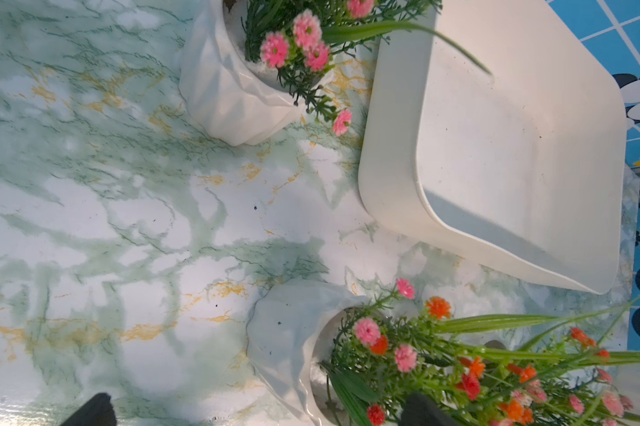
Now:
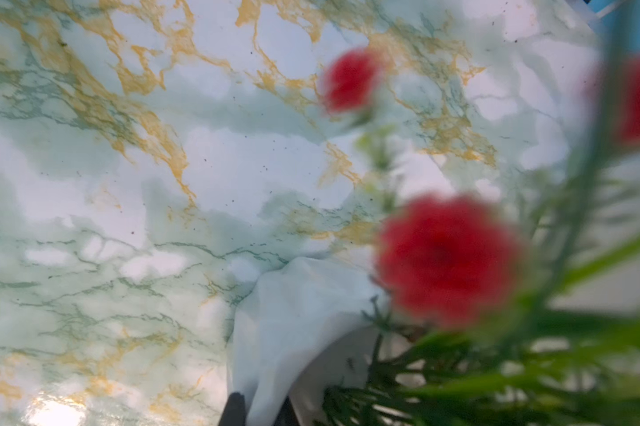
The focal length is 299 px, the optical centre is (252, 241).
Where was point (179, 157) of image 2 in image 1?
out of view
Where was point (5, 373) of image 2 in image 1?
[42, 80]
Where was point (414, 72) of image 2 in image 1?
out of view
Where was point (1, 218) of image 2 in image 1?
out of view
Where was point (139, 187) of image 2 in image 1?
out of view
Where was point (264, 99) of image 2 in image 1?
out of view
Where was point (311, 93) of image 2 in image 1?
out of view
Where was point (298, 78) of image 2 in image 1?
out of view
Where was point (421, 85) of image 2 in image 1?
out of view
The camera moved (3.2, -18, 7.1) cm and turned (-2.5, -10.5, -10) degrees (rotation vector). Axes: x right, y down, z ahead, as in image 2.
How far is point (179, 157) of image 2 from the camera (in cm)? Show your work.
In image 1: out of view, so can't triangulate
Depth ≈ 14.4 cm
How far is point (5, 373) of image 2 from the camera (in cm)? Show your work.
In image 1: (42, 80)
Lens distortion: small, but non-square pixels can throw off triangulation
Depth ≈ 13.4 cm
